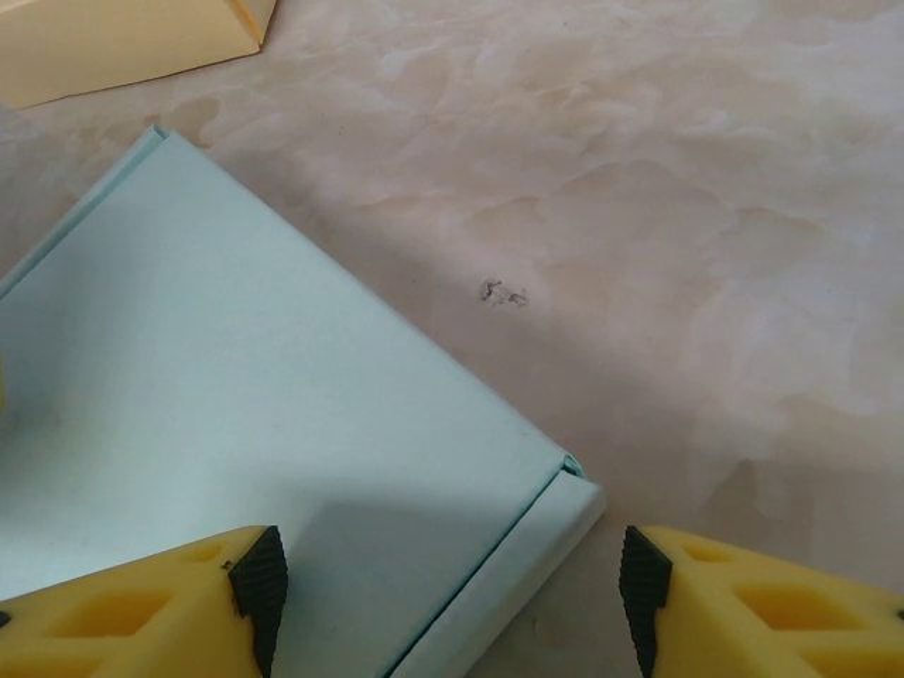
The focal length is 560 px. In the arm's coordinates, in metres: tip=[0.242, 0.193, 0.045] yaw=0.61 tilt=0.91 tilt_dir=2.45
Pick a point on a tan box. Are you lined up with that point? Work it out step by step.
Tan box: at (64, 48)
Going straight down, the gripper lands at: (456, 554)
Error right in the picture ≈ -0.174 m
Error up in the picture ≈ 0.202 m
Picture right, in the arm's axes = (cos(yaw), sin(yaw)) = (cos(0.61), sin(0.61)) = (0.820, 0.573)
Picture up, in the arm's axes = (-sin(yaw), cos(yaw)) = (-0.573, 0.820)
Move = error right × picture right + error up × picture up = -0.174 × (0.820, 0.573) + 0.202 × (-0.573, 0.820) = (-0.258, 0.066) m
Target = tip + move = (0.242, 0.193) + (-0.258, 0.066) = (-0.016, 0.259) m
Length of the move = √((-0.258)² + 0.066²) = 0.266 m
Lined up (within 0.02 m)? 0.266 ≥ 0.02, so no
